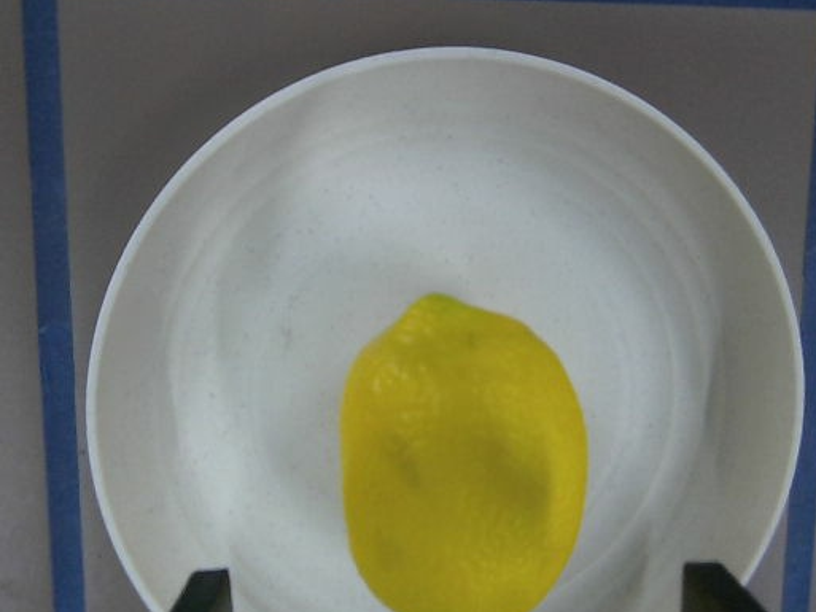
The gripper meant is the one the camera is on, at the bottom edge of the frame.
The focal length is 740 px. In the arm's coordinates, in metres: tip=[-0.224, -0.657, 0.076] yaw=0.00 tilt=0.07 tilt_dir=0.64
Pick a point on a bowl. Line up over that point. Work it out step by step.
Bowl: at (498, 180)
Going straight down, the gripper lands at: (448, 570)
Offset right in the image ~ 0.024 m
Offset up in the image ~ 0.093 m
Image right, in the arm's axes = (cos(yaw), sin(yaw)) = (cos(0.00), sin(0.00)) = (1.000, 0.000)
Image up, in the arm's axes = (-sin(yaw), cos(yaw)) = (0.000, 1.000)
Move = offset right * image right + offset up * image up = 0.024 * (1.000, 0.000) + 0.093 * (0.000, 1.000) = (0.024, 0.093) m
Goal = tip + move = (-0.224, -0.657) + (0.024, 0.093) = (-0.200, -0.564) m
Length of the move = sqrt(0.024**2 + 0.093**2) = 0.096 m
Lined up already (within 0.02 m)? 0.096 >= 0.02, so no
